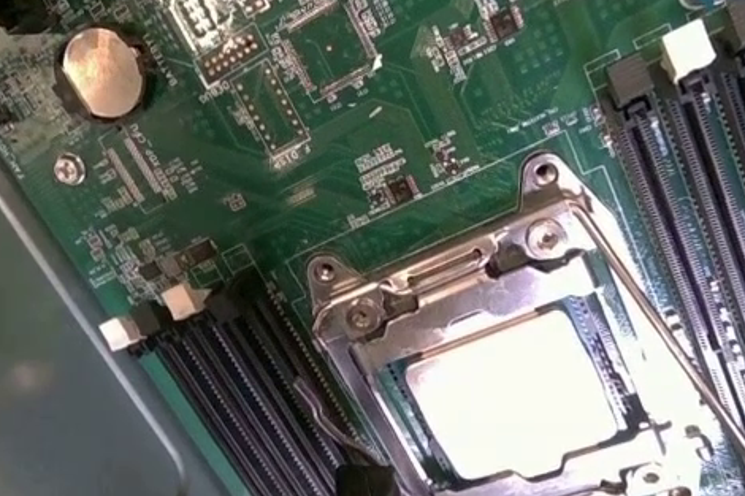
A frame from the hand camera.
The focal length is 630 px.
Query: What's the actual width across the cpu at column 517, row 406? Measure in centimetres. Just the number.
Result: 4.3
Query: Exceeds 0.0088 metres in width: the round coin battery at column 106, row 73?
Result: Yep.
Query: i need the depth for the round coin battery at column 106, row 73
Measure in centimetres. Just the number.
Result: 14.3
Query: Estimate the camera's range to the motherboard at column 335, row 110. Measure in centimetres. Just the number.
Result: 14.2
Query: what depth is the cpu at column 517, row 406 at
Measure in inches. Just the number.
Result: 6.1
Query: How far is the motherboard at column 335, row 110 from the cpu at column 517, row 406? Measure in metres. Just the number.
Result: 0.084
